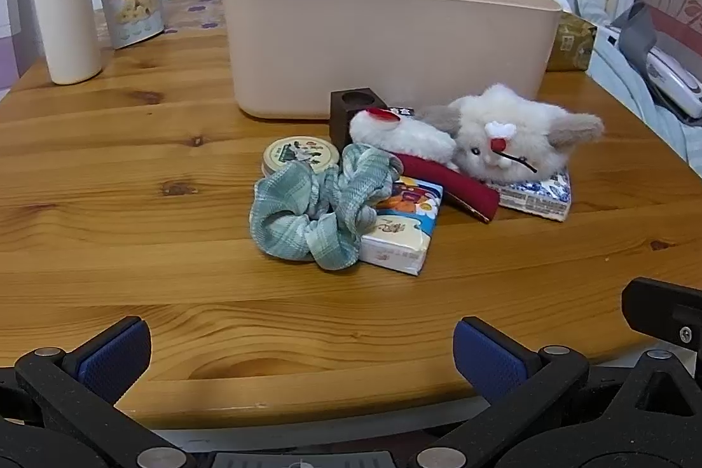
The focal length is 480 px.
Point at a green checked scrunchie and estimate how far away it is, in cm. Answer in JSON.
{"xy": [304, 214], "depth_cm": 26.6}
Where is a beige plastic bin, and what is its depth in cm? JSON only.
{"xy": [418, 30], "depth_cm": 32.8}
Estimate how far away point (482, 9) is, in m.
0.31
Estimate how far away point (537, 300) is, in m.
0.24
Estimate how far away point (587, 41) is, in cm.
50.1
